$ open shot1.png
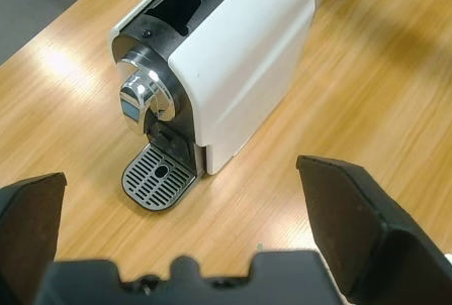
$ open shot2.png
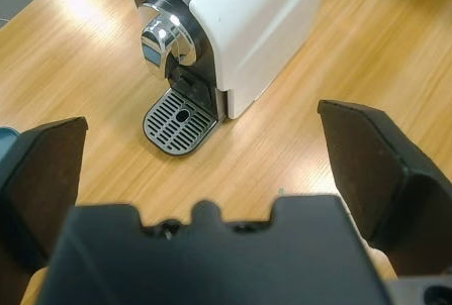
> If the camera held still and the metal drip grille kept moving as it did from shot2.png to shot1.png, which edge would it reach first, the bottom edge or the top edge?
the bottom edge
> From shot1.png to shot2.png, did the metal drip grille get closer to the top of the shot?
yes
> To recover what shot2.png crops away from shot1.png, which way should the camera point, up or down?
up
